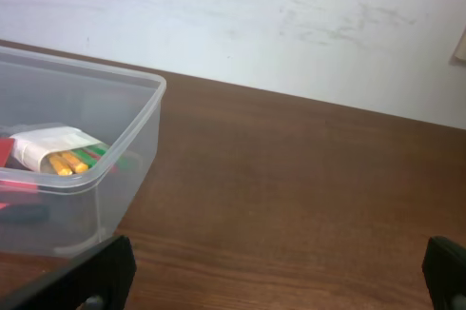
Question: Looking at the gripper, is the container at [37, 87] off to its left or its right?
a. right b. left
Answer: b.

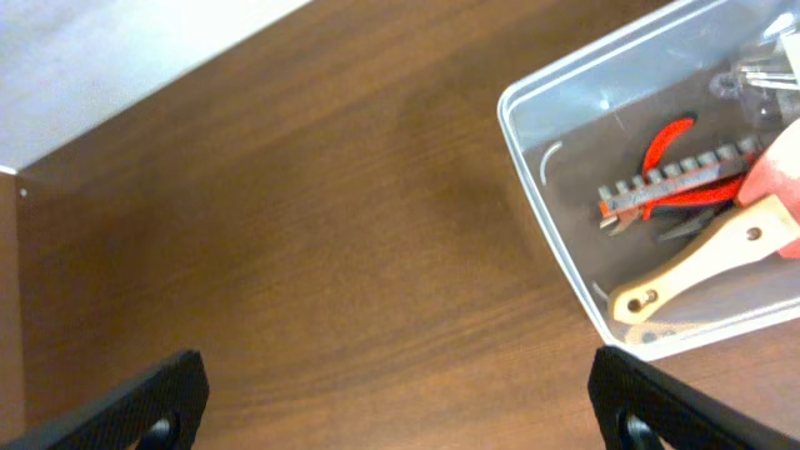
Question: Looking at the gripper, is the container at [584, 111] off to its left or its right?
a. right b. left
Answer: a.

